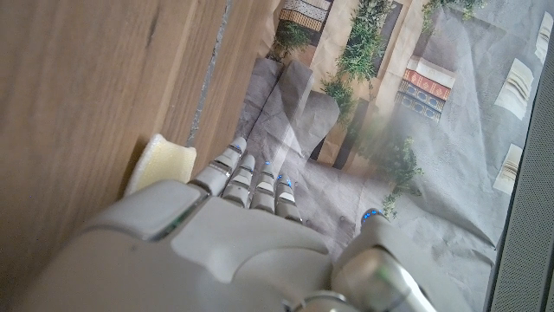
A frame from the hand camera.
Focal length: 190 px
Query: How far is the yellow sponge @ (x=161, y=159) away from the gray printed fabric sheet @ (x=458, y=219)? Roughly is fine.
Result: 744 mm
